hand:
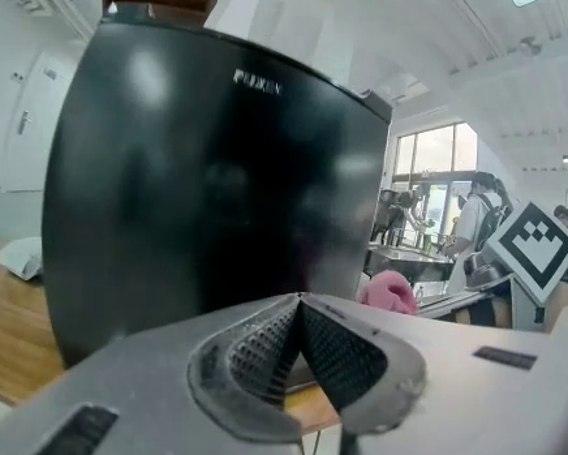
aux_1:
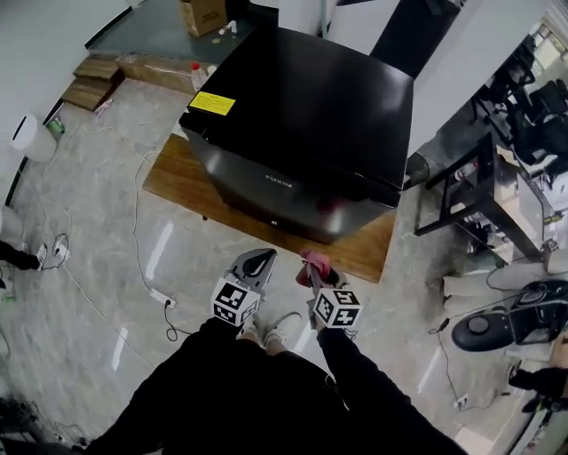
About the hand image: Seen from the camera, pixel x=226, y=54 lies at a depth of 15.5 centimeters.
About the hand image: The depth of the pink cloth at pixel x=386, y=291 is 18.3 centimeters.
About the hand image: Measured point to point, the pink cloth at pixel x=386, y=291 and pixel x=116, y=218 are 27.5 centimeters apart.
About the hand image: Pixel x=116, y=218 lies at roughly 16.3 centimeters from the camera.
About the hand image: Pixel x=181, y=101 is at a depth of 15.6 centimeters.
